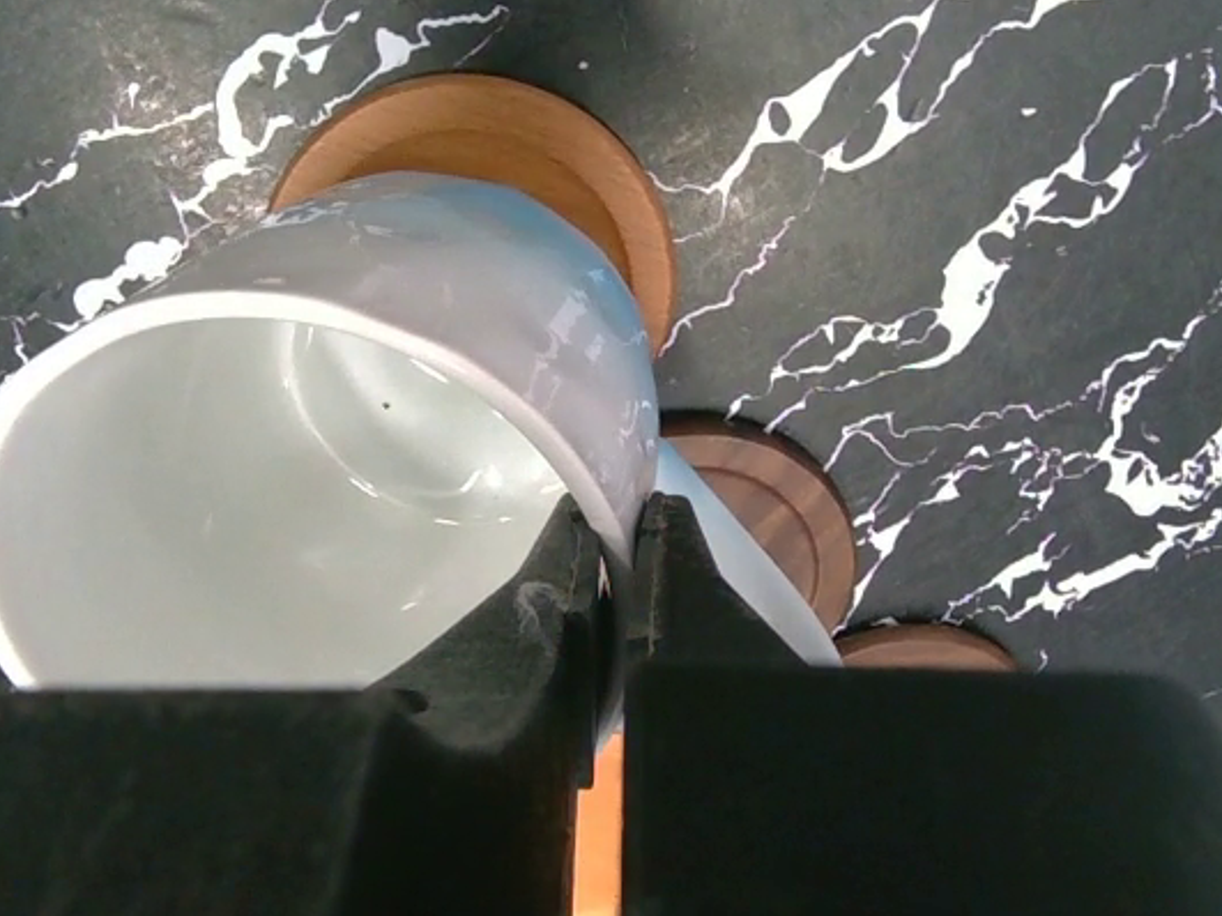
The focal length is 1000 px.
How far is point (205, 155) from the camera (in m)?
0.21
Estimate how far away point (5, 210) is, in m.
0.21
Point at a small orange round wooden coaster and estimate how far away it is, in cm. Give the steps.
Pixel: (477, 127)
Endpoints: (330, 122), (672, 245)
Span in the image = sqrt((672 - 330)^2 + (245 - 122)^2) = 363 px
Real span: about 7.6 cm
Distance from the camera = focal length * real span / span in the image = 1000 * 7.6 / 363 = 20.9 cm
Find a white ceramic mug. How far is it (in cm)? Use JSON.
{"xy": [286, 452], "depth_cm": 17.2}
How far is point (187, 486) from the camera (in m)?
0.15
